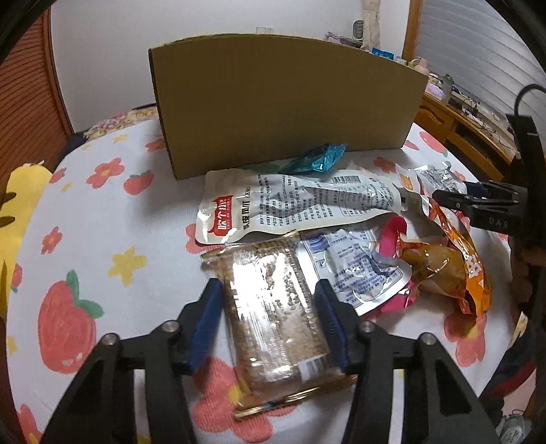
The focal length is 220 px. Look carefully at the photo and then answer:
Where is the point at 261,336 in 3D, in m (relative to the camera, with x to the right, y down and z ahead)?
(-0.005, 0.054, 0.093)

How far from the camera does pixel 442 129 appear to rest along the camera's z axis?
0.927m

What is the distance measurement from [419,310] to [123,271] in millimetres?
207

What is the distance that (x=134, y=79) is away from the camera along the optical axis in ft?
4.147

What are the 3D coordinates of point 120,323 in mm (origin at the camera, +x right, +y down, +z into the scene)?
(-94, 62, 99)

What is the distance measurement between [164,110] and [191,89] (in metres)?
0.025

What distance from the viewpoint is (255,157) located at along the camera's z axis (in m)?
0.199

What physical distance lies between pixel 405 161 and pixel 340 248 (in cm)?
20.2

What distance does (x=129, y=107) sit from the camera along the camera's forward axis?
1.428 meters

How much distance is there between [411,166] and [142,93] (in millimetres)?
2041

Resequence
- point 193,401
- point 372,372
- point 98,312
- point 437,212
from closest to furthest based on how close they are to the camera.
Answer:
point 372,372, point 193,401, point 98,312, point 437,212

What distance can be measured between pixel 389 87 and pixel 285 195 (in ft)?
0.566

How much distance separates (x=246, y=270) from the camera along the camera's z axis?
11.7 centimetres

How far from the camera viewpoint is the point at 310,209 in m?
0.160

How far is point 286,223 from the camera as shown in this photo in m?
0.153

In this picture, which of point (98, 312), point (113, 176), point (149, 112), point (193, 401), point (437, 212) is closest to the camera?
point (193, 401)

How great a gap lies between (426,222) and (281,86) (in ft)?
0.580

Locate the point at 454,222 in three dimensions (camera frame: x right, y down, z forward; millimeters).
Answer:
(178, -2, 159)

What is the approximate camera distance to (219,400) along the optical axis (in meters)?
0.080

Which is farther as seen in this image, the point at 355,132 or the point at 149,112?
the point at 149,112

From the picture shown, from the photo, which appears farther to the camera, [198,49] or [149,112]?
[149,112]

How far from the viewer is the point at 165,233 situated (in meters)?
0.146

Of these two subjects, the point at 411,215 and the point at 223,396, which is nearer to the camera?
the point at 223,396
